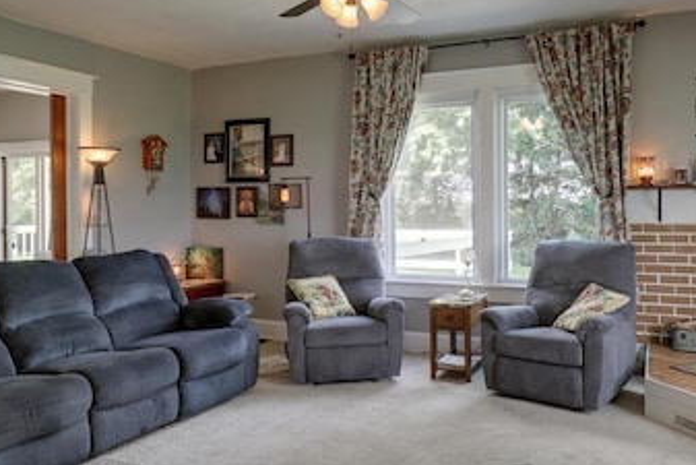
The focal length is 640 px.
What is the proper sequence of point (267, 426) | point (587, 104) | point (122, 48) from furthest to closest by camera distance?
1. point (122, 48)
2. point (587, 104)
3. point (267, 426)

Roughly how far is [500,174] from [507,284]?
929 mm

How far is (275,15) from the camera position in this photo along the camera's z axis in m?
4.90

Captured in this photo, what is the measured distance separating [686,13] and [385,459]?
3.86 m

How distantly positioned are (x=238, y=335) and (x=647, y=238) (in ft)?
10.3

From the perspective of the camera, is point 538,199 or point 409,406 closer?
point 409,406

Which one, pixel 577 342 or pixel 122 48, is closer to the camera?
pixel 577 342

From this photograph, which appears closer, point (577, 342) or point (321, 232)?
point (577, 342)

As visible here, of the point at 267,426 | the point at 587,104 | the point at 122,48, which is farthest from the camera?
the point at 122,48

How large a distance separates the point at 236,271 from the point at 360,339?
2256 mm

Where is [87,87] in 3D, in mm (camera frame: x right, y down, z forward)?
(-2219, -1257, 5728)

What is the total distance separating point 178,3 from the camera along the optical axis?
465 centimetres

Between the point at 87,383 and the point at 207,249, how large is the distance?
130 inches

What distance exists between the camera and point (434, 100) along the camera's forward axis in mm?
5626

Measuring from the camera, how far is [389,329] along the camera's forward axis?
4.77 m

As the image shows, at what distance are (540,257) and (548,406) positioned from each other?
118 cm

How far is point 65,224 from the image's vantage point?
575cm

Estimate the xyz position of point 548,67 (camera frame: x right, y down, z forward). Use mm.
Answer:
(1613, -1324, 4965)

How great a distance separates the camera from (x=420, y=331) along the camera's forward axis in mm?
5738

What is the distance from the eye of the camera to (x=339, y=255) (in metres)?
5.36

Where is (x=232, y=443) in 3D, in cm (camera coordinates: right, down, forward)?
(-62, 116, 366)

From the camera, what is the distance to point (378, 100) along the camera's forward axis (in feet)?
18.7

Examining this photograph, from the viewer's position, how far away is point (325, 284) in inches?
203
